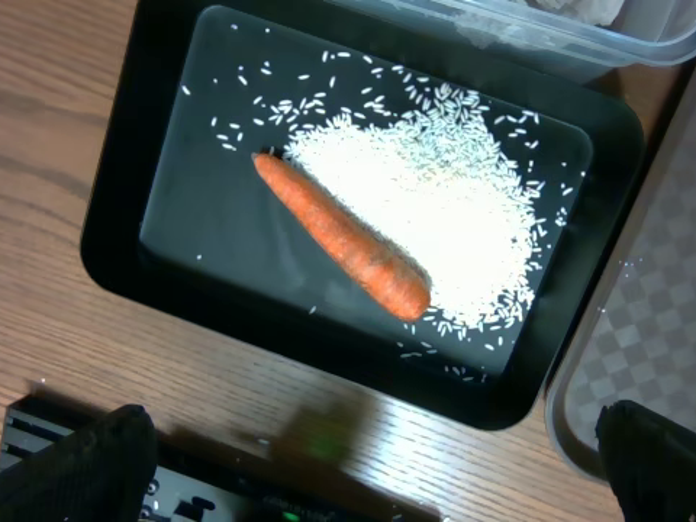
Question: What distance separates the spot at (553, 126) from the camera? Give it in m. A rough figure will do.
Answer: Approximately 0.26m

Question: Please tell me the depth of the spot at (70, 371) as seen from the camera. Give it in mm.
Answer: Approximately 334mm

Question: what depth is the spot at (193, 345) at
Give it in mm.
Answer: Approximately 317mm

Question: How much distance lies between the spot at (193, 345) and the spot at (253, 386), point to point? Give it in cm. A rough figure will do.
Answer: Approximately 5cm

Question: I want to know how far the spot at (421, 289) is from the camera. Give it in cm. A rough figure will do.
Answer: Approximately 27cm

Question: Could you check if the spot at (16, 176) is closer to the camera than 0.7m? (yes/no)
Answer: Yes

